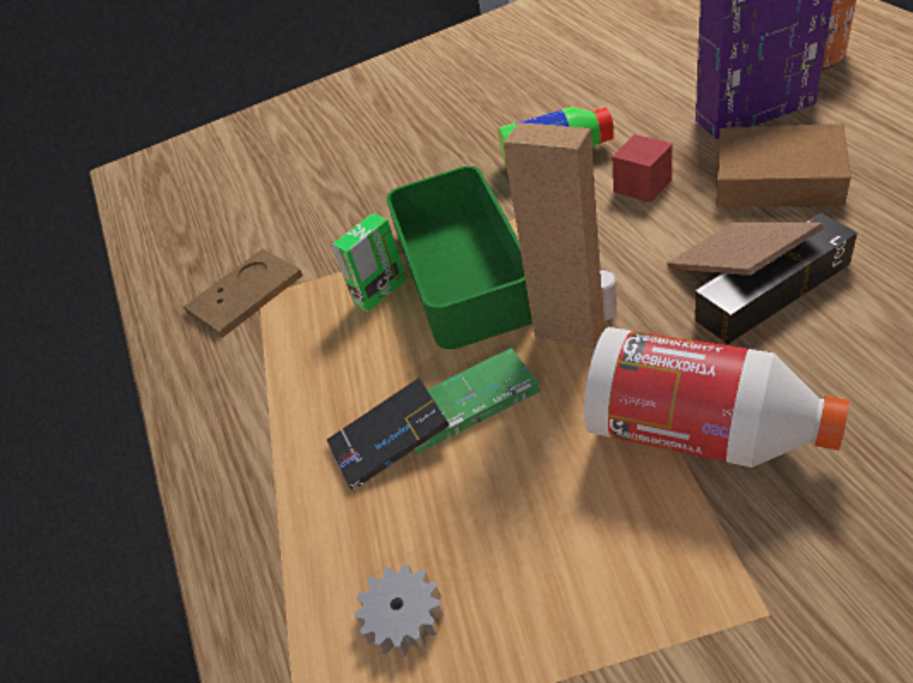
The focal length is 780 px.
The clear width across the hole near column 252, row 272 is 3 centimetres.
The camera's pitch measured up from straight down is 46 deg.
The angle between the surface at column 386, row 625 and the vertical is 90 deg.
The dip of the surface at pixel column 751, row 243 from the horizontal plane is 28 deg.
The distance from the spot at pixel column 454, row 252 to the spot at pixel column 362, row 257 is 9 centimetres.
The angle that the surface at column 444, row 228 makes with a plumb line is 90 deg.
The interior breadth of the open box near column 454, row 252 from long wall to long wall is 8 centimetres.
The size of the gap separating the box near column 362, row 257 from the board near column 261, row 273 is 7 centimetres.
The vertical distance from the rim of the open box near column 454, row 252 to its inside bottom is 4 centimetres.
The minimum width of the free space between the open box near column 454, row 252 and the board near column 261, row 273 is 9 centimetres.
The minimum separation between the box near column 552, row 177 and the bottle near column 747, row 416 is 3 centimetres.
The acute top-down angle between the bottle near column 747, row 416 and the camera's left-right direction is 23 deg.
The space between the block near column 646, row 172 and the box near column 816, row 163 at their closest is 4 centimetres.
